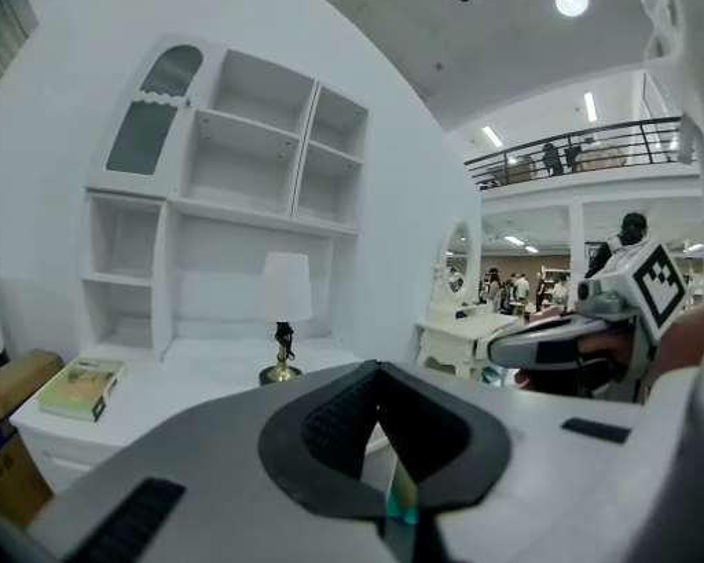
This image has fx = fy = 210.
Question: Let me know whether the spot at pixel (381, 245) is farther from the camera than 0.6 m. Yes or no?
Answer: Yes

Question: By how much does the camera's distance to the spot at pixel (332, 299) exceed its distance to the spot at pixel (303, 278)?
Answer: 0.49 m

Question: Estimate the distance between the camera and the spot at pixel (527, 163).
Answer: 2.95 m

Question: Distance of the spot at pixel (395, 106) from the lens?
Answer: 1.20 m

